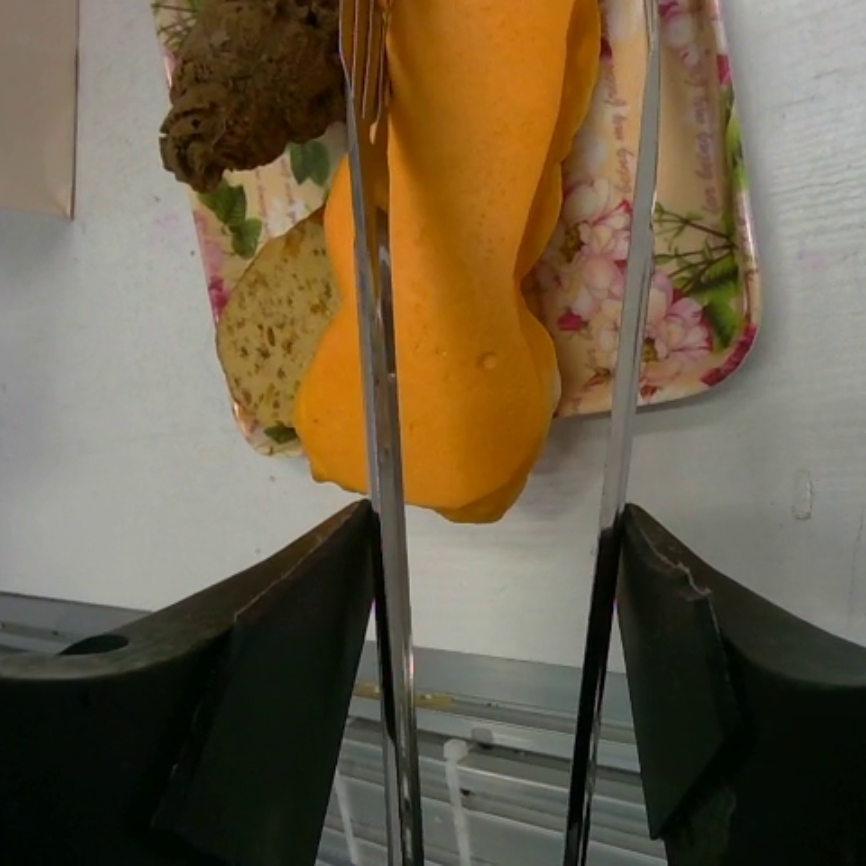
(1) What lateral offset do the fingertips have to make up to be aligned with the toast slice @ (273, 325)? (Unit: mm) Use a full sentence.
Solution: The TCP must translate sideways to align with the toast slice @ (273, 325), by 86 mm left.
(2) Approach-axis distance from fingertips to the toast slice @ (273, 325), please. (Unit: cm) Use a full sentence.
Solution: For the fingertips to be even with the toast slice @ (273, 325), the arm must advance 11.2 cm.
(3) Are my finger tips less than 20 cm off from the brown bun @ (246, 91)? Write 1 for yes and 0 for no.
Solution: 1
